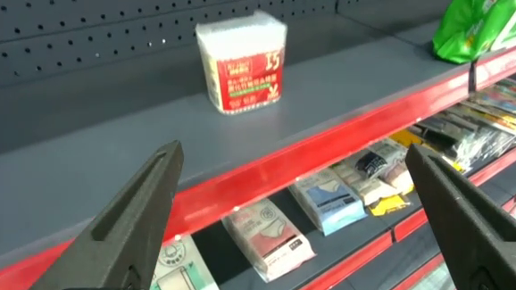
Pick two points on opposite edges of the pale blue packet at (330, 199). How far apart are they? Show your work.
True size ≈ 12.7 cm
Edges: (308, 215), (348, 187)
Size in the image = √((348 − 308)² + (215 − 187)²) = 49 px
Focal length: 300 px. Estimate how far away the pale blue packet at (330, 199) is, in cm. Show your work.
Distance from the camera = focal length × true size / size in the image = 300 × 12.7 / 49 = 77.8 cm
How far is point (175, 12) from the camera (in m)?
0.484
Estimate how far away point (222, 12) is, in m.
0.520
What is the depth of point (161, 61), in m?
0.474
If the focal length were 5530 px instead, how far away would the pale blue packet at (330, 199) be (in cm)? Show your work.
Distance from the camera = focal length × true size / size in the image = 5530 × 12.7 / 49 = 1433.3 cm
